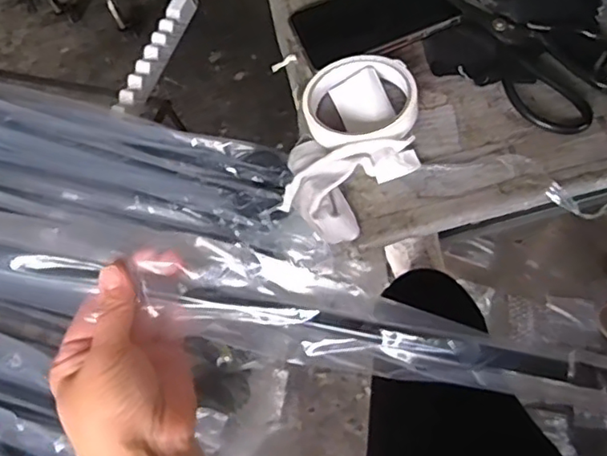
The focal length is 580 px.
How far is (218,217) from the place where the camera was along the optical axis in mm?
710

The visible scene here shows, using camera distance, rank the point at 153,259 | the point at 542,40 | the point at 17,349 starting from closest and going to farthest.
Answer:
the point at 153,259 < the point at 542,40 < the point at 17,349

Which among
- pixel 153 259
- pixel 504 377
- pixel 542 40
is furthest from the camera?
pixel 542 40

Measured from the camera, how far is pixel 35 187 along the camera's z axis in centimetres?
78.9

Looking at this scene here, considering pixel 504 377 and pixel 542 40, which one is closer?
pixel 504 377

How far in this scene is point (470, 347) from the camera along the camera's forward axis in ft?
1.08

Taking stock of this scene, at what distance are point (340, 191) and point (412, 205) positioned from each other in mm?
53

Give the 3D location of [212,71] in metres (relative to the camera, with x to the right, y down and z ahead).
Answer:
(-0.222, -0.399, 1.477)

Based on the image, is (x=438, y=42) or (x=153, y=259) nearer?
(x=153, y=259)

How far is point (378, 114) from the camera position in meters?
0.44

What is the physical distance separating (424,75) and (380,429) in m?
0.34

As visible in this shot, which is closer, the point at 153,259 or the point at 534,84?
the point at 153,259

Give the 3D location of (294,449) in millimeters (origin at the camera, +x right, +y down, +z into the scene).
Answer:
(-7, 378, 1057)

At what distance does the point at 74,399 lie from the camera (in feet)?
1.09

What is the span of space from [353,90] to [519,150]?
0.451 feet

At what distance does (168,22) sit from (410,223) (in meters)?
0.63

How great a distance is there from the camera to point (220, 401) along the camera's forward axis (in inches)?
23.96

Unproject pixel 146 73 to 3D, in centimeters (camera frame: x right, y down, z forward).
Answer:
(-22.4, -22.8, 86.4)

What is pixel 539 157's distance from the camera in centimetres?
41.2

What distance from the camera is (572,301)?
1065 mm

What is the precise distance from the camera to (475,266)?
114.5 cm

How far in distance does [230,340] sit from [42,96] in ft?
2.13

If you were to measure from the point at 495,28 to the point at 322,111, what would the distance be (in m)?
0.16
